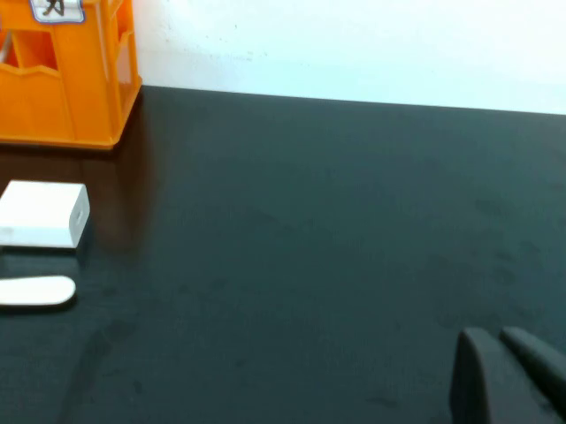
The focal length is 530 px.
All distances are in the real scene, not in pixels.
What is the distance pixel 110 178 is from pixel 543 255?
0.362 metres

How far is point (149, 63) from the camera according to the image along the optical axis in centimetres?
56.9

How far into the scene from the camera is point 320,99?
603 millimetres

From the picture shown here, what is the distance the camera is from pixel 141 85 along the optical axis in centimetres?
56.8

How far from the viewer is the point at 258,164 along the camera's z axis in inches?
19.47

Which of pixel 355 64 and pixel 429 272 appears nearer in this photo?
pixel 429 272

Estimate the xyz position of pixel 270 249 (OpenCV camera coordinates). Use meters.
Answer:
(-0.008, 0.020, 0.411)

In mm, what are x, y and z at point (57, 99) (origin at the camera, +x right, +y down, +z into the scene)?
(-187, -104, 452)

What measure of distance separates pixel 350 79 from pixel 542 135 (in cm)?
21.8

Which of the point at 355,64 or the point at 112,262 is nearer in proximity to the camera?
the point at 112,262

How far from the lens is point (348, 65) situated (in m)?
0.589

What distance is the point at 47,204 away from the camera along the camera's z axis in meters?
0.382

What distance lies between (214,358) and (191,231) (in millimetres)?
118

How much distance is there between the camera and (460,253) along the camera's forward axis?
428 millimetres

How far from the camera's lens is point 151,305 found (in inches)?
14.14

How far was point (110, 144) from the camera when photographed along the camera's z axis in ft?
1.581

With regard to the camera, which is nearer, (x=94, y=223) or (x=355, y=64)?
(x=94, y=223)

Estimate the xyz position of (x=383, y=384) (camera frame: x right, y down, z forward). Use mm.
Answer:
(63, 99, 329)

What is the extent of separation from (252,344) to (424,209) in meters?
0.210

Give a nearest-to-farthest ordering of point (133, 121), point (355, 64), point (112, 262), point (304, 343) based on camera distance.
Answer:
point (304, 343), point (112, 262), point (133, 121), point (355, 64)

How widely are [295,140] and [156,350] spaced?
27.4 cm

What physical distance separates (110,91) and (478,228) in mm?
332

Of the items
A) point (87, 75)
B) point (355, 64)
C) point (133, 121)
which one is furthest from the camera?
point (355, 64)
